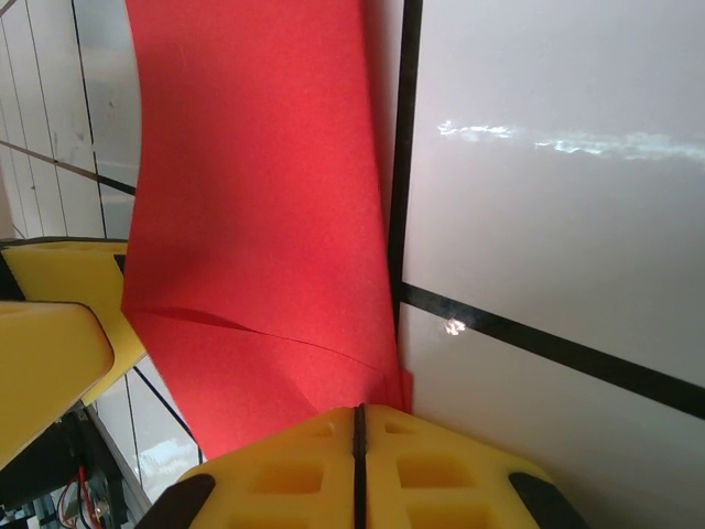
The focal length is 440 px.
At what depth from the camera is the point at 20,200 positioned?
0.444 m

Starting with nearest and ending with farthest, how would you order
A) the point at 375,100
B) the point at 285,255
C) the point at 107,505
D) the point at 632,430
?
the point at 632,430, the point at 375,100, the point at 285,255, the point at 107,505

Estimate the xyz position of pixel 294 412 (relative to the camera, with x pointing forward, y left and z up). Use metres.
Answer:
(0.110, 0.014, -0.036)

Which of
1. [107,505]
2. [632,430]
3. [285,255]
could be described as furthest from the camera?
[107,505]

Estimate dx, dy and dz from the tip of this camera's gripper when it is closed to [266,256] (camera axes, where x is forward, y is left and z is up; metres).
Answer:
(0.011, 0.023, 0.037)

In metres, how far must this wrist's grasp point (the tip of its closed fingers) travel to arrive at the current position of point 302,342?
0.024

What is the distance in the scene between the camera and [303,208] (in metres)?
0.093

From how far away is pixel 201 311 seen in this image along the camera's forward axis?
0.413ft

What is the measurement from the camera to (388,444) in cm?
7.2

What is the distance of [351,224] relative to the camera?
86 millimetres

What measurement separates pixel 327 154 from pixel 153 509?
0.065 m

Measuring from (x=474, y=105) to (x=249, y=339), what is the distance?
0.265 ft

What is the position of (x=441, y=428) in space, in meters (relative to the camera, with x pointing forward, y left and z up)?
(0.077, -0.016, -0.028)

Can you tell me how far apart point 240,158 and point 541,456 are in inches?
3.39

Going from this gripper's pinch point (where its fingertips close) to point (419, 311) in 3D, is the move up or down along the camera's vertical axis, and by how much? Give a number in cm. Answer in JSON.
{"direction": "up", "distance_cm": 2.7}

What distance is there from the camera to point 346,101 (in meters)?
0.081

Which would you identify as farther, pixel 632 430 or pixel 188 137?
pixel 188 137

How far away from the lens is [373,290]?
85 millimetres

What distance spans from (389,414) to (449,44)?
0.065 meters

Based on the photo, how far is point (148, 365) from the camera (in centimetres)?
21.8

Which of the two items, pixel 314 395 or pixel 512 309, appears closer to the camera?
pixel 512 309

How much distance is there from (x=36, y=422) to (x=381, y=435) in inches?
2.54

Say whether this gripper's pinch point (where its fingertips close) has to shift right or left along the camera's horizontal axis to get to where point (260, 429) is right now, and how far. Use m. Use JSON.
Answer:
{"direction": "left", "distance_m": 0.027}

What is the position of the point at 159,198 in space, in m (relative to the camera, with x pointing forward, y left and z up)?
(0.131, 0.058, 0.021)

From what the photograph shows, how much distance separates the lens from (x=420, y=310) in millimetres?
80

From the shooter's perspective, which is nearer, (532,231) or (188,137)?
(532,231)

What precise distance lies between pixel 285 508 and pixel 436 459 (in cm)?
2.6
